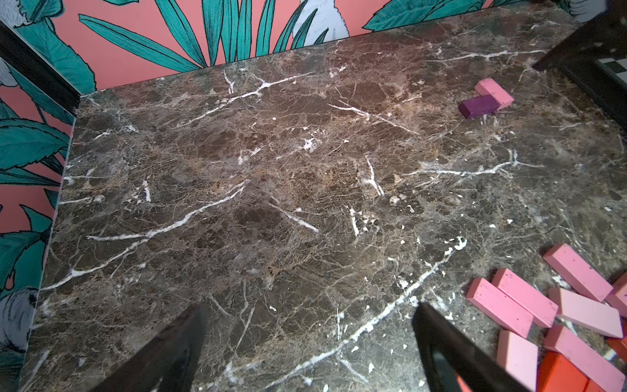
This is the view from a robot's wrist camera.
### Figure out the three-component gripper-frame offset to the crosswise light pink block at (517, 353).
225 mm right, 166 mm down and 74 mm forward to reach the crosswise light pink block at (517, 353).

